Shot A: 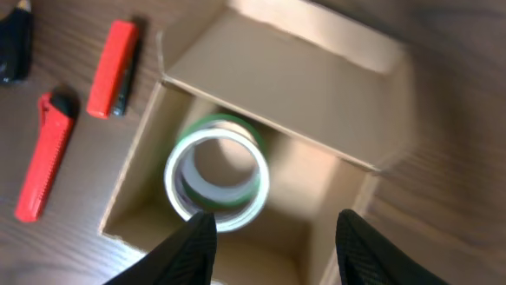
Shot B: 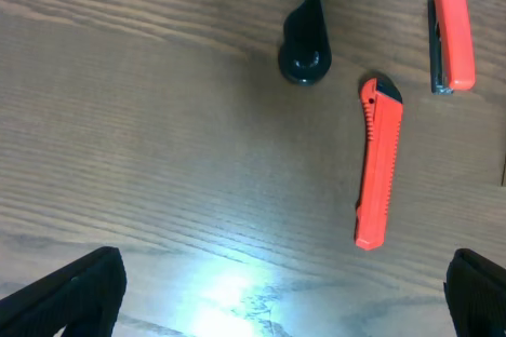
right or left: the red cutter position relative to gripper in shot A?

left

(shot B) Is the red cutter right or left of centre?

right

